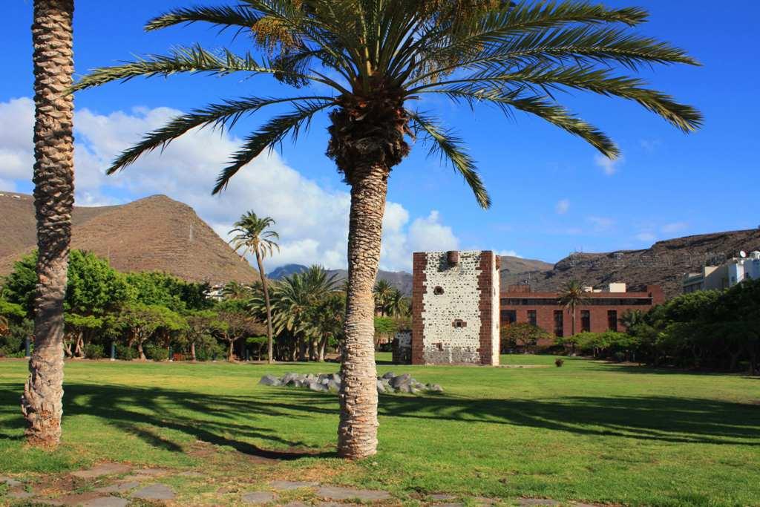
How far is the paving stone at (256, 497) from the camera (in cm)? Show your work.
Edges: (241, 498), (275, 498)
True size ≈ 34.9 cm
Apparent size = 275 - 241 = 34 px
Focal length ≈ 680 px
Depth = focal length × true size / apparent size = 680 × 34.9 / 34 = 698.0 cm
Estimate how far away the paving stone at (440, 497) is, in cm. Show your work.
Edges: (429, 496), (454, 498)
True size ≈ 26.2 cm
Apparent size = √((454 - 429)² + (498 - 496)²) = 25 px
Depth = focal length × true size / apparent size = 680 × 26.2 / 25 = 712.6 cm
